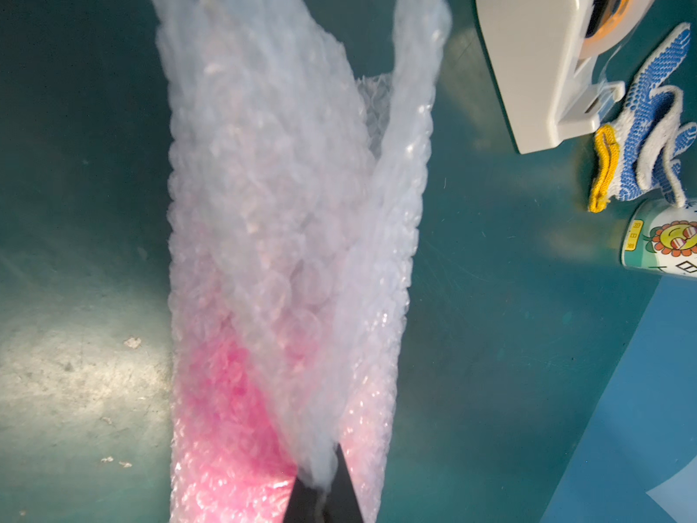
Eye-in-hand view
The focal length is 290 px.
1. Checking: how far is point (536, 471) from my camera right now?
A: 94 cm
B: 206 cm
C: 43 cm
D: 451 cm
C: 43 cm
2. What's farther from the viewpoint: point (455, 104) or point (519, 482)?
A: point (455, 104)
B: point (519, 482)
B: point (519, 482)
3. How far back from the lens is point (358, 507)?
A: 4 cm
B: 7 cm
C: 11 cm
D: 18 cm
B: 7 cm
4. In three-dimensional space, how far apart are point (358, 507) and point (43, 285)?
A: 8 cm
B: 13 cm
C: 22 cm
B: 13 cm
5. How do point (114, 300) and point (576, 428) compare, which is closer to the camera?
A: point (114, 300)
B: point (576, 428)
A: point (114, 300)
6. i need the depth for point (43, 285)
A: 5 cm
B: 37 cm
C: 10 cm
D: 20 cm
C: 10 cm
